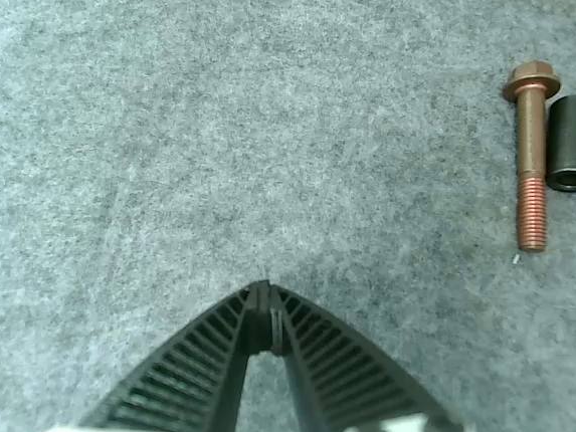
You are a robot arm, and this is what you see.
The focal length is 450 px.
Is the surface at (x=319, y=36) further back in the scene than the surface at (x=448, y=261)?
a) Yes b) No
a
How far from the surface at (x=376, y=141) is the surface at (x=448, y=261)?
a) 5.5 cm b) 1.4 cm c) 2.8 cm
a
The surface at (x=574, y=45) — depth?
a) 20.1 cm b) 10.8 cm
a
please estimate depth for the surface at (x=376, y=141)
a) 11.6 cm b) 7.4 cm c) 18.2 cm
c
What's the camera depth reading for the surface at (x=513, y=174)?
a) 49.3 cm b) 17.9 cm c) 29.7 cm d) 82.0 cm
b
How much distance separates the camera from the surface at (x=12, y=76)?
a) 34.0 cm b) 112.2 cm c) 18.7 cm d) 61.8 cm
c
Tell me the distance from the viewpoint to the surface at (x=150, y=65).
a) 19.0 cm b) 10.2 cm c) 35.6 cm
a
